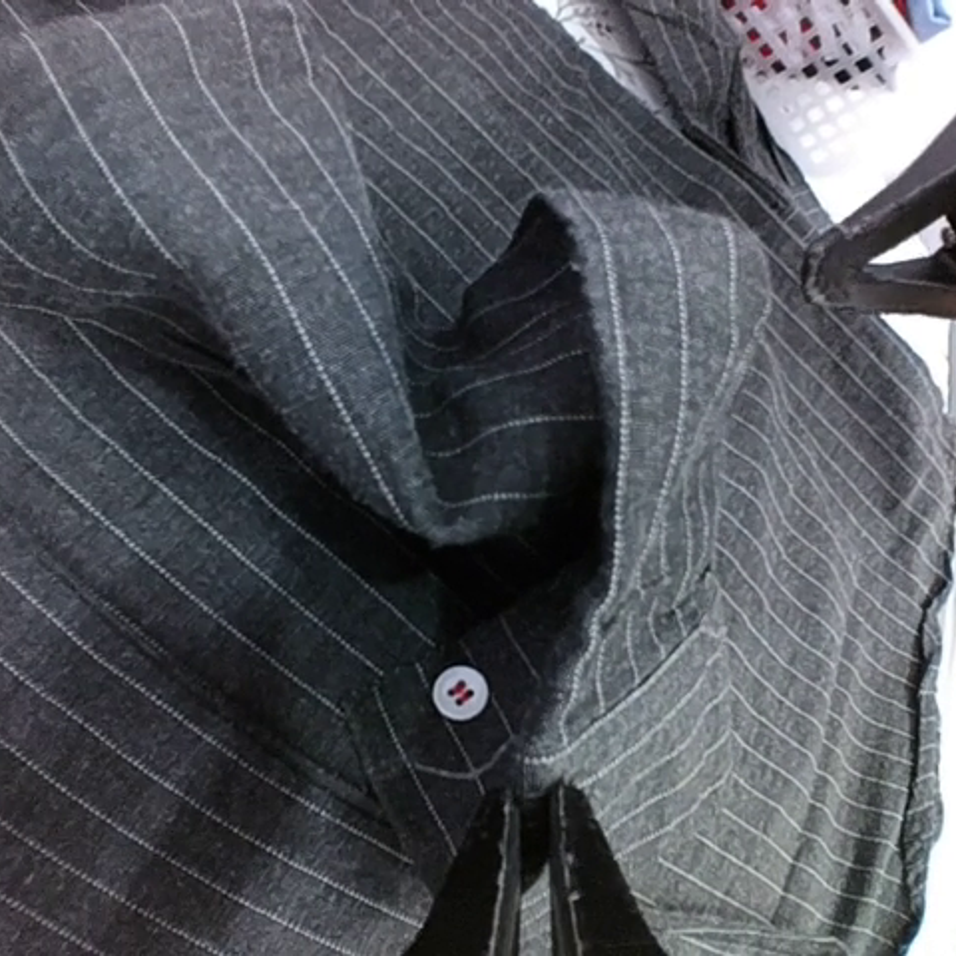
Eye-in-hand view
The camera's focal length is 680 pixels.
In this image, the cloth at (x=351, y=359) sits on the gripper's left.
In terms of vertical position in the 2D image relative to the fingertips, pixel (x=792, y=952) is further down.
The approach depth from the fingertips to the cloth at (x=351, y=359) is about 1.3 inches.
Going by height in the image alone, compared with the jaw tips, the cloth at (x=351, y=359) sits higher.
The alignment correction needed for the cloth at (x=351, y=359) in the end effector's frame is 1.1 inches left and 2.4 inches up.
